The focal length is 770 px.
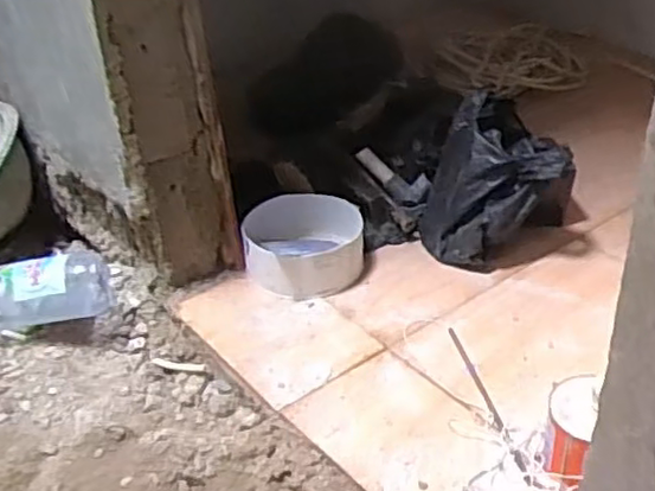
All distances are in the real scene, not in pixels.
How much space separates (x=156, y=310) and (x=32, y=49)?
43.6cm

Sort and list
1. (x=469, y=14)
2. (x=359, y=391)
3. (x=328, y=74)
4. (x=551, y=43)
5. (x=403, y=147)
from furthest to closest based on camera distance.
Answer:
(x=469, y=14)
(x=551, y=43)
(x=328, y=74)
(x=403, y=147)
(x=359, y=391)

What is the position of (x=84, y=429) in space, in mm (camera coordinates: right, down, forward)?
(-296, 227, 970)

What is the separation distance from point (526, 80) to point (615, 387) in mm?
1396

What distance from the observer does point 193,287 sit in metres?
1.170

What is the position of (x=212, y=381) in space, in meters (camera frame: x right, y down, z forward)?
(-0.151, 0.181, 1.037)

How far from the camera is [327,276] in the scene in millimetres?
1116

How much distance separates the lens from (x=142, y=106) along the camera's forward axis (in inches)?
41.02

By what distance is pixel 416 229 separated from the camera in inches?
49.28

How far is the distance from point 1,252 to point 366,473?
877mm

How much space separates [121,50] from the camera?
0.992 metres

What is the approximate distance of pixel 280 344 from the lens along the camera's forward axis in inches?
40.93

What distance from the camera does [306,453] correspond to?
2.913ft

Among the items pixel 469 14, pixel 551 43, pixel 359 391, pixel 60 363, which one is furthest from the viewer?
pixel 469 14

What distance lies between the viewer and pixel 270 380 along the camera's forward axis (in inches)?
38.34

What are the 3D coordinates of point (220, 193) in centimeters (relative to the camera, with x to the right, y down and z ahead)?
(-15.6, -7.5, 116.2)

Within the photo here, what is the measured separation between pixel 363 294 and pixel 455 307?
0.139 m

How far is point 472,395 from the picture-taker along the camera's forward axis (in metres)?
0.920

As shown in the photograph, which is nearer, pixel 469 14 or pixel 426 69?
pixel 426 69

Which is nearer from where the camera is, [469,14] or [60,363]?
[60,363]

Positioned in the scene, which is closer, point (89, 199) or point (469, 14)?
point (89, 199)

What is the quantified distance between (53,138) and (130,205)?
0.303 meters

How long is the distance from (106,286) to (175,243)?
0.379 ft
